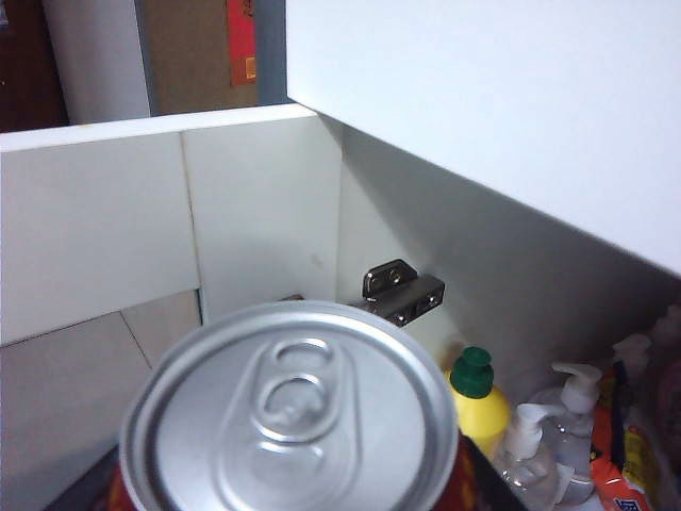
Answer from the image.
Which of the surface at x=49, y=322 and the surface at x=328, y=389 is the camera farther from?
Answer:
That would be the surface at x=49, y=322.
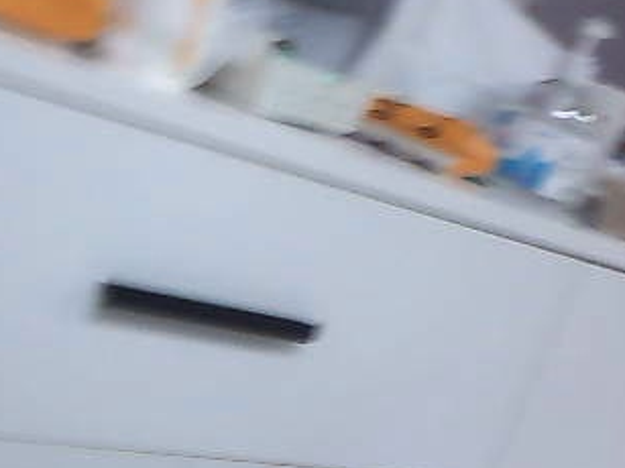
Which of the surface at x=172, y=194 and the surface at x=550, y=117 is the camera farther from?
Answer:
That would be the surface at x=550, y=117.
